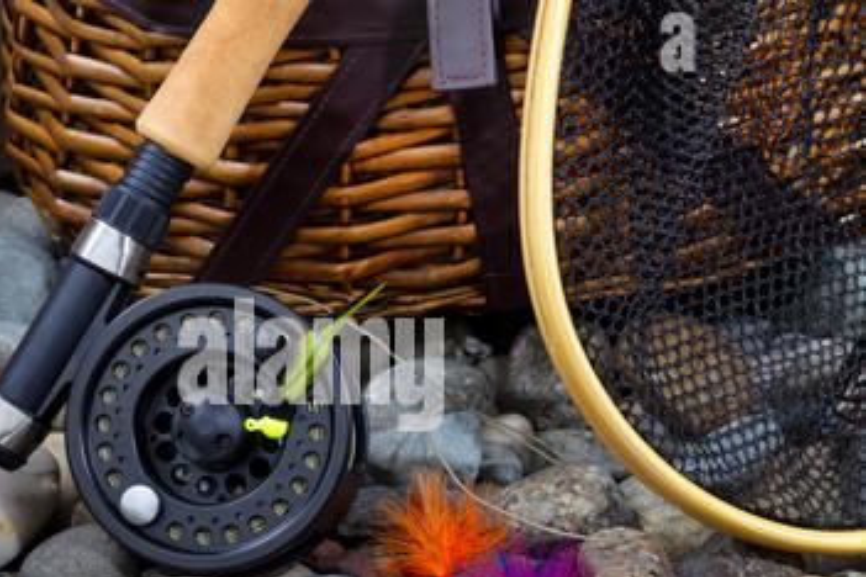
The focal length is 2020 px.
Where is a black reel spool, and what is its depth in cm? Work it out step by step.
Pixel: (203, 442)
Edge pixels: (90, 348), (319, 533)
Size in the image = sqrt((319 - 90)^2 + (533 - 348)^2) = 294 px
Actual size ≈ 8.9 cm
Depth = focal length * actual size / size in the image = 2020 * 8.9 / 294 = 61.1 cm
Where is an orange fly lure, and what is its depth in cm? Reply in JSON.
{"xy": [435, 538], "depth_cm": 60.6}
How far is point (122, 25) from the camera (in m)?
0.660
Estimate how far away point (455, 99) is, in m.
0.653
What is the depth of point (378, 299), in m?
0.693
